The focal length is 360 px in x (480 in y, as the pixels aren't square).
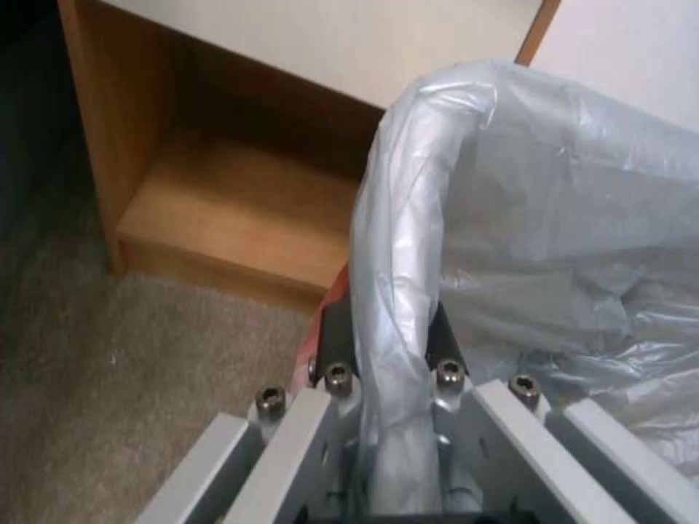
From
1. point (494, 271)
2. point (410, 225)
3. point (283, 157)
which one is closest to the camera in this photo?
point (410, 225)

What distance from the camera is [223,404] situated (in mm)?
431

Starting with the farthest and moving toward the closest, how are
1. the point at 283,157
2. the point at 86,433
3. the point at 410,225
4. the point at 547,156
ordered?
1. the point at 283,157
2. the point at 86,433
3. the point at 547,156
4. the point at 410,225

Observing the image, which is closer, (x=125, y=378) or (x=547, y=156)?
(x=547, y=156)

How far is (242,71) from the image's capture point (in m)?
0.617

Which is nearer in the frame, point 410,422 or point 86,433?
point 410,422

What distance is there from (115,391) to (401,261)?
418 mm

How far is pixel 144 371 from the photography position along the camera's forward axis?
0.419 meters

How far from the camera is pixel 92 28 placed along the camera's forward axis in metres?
0.316

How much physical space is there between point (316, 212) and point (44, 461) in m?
0.385

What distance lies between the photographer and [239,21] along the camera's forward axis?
293 millimetres

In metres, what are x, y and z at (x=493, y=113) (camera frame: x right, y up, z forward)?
(0.055, 0.044, 0.135)

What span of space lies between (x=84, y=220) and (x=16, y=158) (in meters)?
0.086

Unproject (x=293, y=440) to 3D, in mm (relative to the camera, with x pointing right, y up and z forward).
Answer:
(-13, -29, 79)

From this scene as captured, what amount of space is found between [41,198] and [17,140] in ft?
0.228

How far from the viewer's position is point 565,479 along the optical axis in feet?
0.215

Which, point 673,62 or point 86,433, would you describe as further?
point 673,62

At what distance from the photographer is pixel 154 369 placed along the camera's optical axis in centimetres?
42.5

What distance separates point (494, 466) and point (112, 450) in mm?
422

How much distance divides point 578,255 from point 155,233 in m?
0.447

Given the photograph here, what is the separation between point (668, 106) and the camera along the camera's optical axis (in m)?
0.685

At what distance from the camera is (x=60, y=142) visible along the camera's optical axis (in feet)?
1.646

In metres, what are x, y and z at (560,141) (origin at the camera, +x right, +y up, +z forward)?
(0.085, 0.038, 0.143)
